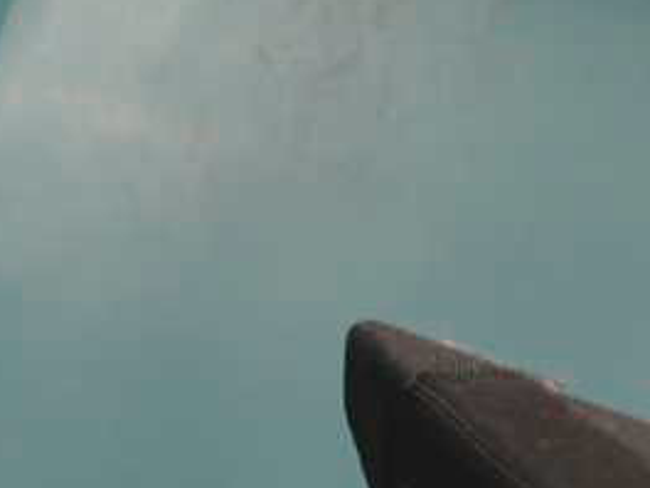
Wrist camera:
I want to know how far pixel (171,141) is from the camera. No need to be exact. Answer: ~0.29 m
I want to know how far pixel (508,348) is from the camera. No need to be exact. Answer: ~0.27 m
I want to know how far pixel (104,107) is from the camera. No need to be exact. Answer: ~0.29 m
